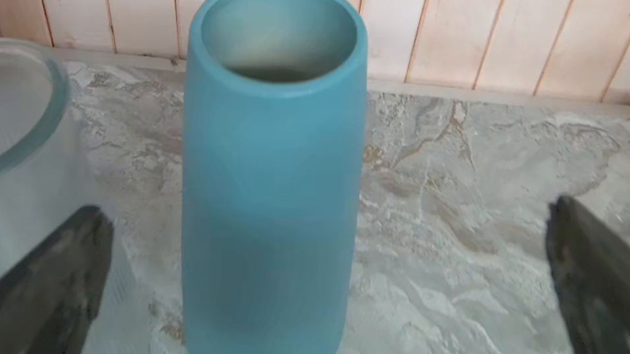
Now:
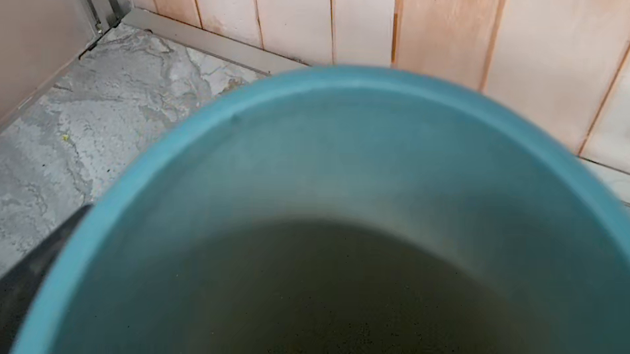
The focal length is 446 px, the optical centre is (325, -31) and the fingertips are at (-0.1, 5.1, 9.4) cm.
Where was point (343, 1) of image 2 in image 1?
[184, 0]
